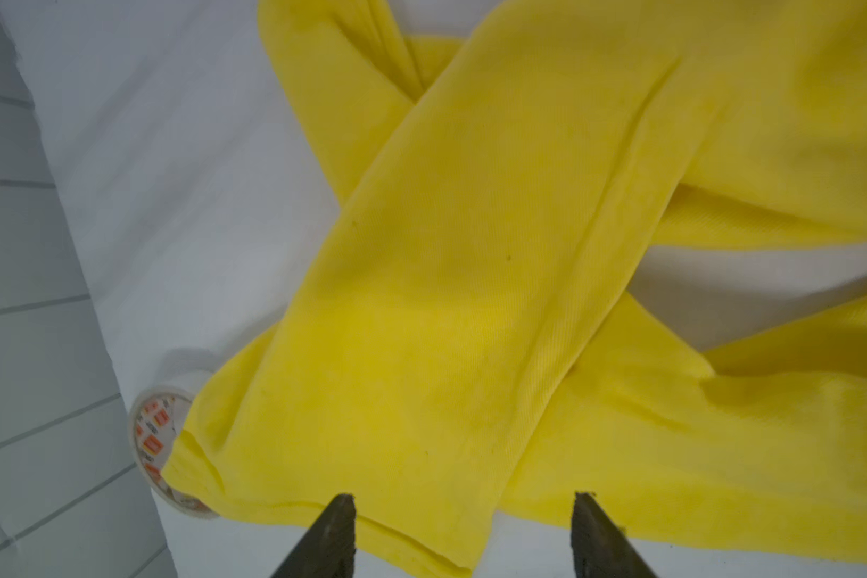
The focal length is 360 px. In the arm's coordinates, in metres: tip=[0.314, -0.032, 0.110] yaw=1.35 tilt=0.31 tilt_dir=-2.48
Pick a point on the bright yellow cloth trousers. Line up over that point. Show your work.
Bright yellow cloth trousers: pixel (463, 380)
Where the gripper would land: (480, 383)
Offset right in the image ~ -0.008 m
Offset up in the image ~ 0.001 m
Image right, in the arm's axes = (cos(yaw), sin(yaw)) = (cos(1.35), sin(1.35)) = (0.219, 0.976)
Image up, in the arm's axes = (-sin(yaw), cos(yaw)) = (-0.976, 0.219)
Move = offset right * image right + offset up * image up = -0.008 * (0.219, 0.976) + 0.001 * (-0.976, 0.219) = (-0.003, -0.008) m
Target = tip + move = (0.314, -0.032) + (-0.003, -0.008) = (0.311, -0.040) m
Distance to move = sqrt((-0.003)**2 + (-0.008)**2) = 0.009 m
Already lined up (within 0.02 m)? 0.009 < 0.02, so yes
